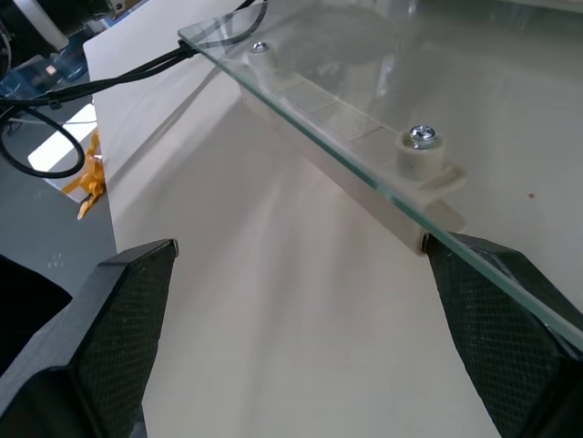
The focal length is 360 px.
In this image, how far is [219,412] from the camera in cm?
14.2

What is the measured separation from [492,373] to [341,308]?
3.14 inches

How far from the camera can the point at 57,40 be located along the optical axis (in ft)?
0.85

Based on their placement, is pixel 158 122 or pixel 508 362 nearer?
pixel 508 362

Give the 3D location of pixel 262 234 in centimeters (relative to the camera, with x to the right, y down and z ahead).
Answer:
(-1.2, 0.8, 18.8)

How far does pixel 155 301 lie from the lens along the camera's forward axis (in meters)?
0.09

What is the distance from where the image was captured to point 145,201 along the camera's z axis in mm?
255

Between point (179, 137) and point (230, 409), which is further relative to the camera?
point (179, 137)

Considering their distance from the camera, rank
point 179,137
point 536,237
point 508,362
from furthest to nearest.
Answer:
1. point 179,137
2. point 536,237
3. point 508,362

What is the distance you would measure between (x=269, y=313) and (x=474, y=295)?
3.96 inches

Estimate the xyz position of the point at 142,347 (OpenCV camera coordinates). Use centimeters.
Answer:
(-3.0, 2.7, 7.6)

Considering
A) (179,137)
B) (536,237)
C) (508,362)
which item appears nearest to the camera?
(508,362)

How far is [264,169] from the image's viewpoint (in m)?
0.21

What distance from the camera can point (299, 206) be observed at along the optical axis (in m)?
0.19

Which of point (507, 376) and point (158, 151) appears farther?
point (158, 151)

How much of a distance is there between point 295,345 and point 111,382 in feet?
0.30

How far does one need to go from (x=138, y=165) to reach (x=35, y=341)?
24.7 cm

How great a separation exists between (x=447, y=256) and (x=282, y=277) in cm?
9.4

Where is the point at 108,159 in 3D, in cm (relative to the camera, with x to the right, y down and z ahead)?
(-15.6, -5.1, 31.5)

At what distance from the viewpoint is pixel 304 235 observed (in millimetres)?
175

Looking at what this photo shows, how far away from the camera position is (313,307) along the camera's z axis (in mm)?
152

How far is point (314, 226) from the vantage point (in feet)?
0.58

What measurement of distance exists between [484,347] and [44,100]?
34.6 cm
